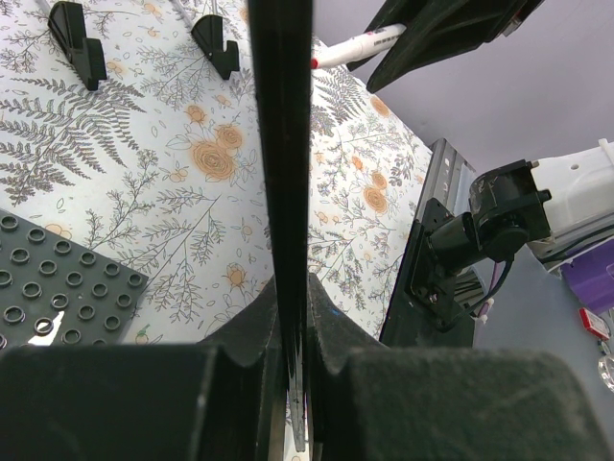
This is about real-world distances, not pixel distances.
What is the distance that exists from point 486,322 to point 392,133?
0.314 m

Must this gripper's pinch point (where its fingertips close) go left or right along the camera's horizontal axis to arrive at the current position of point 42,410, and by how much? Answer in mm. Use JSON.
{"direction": "left", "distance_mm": 20}

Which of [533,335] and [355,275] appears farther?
[533,335]

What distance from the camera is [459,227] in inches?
17.95

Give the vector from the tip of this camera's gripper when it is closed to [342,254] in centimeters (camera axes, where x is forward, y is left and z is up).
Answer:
(25.1, -4.7, -0.3)

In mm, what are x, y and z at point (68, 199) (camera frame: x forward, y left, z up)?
(264, 163, 25)

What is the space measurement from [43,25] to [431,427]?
1.371 feet

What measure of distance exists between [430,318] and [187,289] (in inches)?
11.25

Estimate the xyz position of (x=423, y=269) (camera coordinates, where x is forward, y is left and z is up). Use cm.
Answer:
(46.1, -15.2, -4.3)

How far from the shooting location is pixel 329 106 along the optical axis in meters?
0.529

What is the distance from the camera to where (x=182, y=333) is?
0.267 metres

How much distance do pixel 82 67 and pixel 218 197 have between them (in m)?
0.152

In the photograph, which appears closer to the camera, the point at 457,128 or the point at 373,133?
the point at 373,133

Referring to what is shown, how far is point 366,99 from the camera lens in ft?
1.989

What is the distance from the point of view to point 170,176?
1.058 ft

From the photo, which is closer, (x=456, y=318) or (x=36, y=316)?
(x=36, y=316)

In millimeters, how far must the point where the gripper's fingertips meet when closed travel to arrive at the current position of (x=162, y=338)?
152

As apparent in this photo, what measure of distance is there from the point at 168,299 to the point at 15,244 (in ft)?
0.324

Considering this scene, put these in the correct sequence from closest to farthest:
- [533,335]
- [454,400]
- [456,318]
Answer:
[454,400]
[456,318]
[533,335]

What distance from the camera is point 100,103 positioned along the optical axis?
0.316m

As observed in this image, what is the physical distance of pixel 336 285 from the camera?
0.374 m

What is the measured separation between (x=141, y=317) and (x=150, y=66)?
0.826 feet

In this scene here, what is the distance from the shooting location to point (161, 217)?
0.299 m

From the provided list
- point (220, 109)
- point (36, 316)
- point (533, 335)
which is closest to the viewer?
point (36, 316)

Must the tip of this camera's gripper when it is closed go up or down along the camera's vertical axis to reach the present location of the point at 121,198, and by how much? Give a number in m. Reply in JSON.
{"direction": "up", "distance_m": 0.045}

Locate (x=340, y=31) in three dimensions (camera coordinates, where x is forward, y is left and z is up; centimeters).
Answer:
(63.6, -6.9, 34.5)

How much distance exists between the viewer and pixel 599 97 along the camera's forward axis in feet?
1.869
